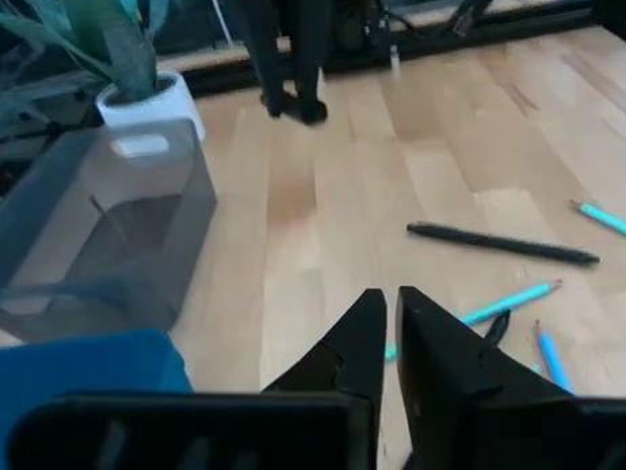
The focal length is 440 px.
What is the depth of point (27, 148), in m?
2.391
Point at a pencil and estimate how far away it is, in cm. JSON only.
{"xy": [438, 232], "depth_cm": 35.9}
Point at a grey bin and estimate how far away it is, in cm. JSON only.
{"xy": [77, 262], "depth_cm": 39.4}
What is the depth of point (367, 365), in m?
0.066
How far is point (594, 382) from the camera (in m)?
0.259
